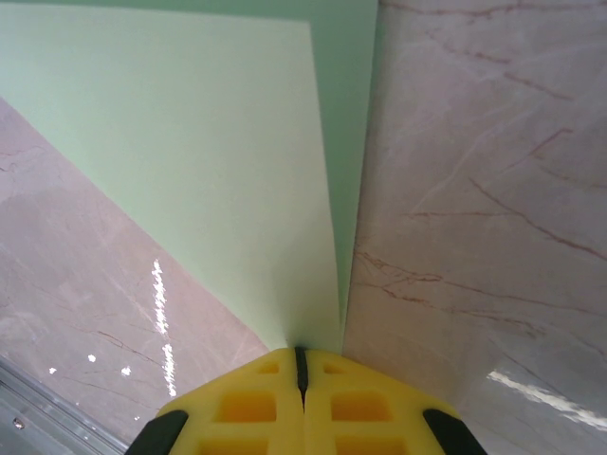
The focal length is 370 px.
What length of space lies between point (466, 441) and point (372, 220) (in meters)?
0.036

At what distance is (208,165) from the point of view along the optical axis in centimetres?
7.2

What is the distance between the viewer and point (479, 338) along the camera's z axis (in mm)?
66

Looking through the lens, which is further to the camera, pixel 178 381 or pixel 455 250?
pixel 178 381

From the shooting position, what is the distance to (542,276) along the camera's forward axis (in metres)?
0.056

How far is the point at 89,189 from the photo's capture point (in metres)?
0.098

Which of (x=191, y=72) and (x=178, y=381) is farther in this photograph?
(x=178, y=381)

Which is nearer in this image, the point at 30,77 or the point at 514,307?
the point at 514,307

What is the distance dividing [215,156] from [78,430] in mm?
252

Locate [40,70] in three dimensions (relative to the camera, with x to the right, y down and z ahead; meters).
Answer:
(-0.058, -0.035, 0.083)

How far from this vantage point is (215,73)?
62 mm

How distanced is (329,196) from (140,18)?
0.147ft

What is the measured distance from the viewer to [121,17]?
0.065 metres

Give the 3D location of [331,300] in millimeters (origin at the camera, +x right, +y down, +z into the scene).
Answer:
(7, 15, 77)

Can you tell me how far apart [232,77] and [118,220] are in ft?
0.191

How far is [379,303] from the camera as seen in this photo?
2.87 inches

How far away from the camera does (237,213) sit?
0.248 ft

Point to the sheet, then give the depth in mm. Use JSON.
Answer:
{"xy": [210, 153], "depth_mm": 71}
